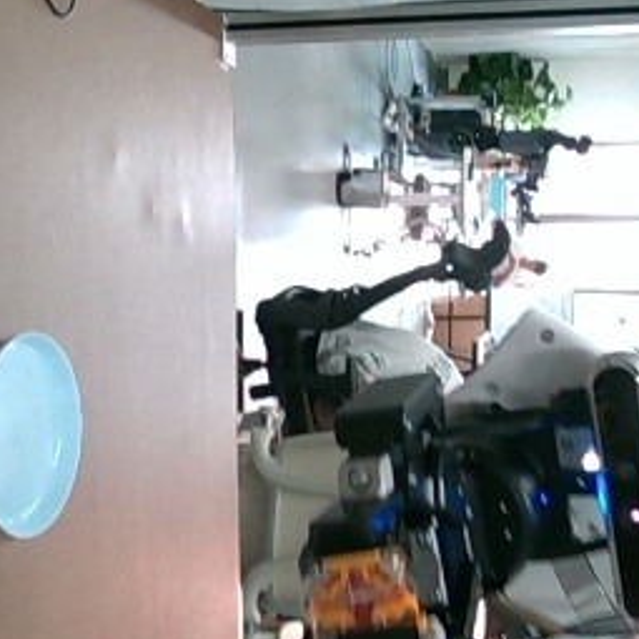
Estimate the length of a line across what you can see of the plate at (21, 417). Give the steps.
Physical size ≈ 18.5 cm
Edges: (22, 334), (22, 537)
Size in the image = 537 - 334 = 203 px
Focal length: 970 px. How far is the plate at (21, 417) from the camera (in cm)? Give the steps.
Distance from the camera = focal length * physical size / size in the image = 970 * 18.5 / 203 = 88.4 cm
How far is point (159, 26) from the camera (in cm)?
120.6
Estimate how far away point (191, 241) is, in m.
1.342
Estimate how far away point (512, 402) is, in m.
0.386
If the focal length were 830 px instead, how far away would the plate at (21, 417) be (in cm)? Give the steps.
Distance from the camera = focal length * physical size / size in the image = 830 * 18.5 / 203 = 75.6 cm
